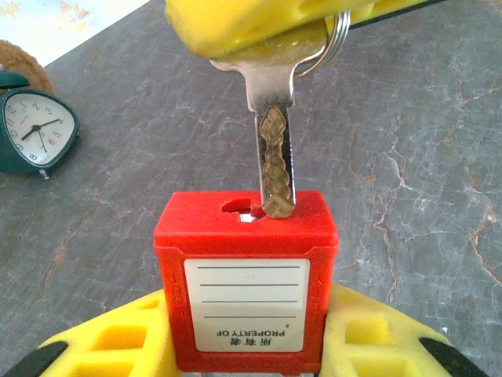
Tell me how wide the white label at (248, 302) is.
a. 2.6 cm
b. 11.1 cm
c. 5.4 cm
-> a
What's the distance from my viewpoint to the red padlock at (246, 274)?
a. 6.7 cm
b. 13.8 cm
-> a
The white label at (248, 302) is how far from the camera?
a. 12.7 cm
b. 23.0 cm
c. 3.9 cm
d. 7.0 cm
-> d
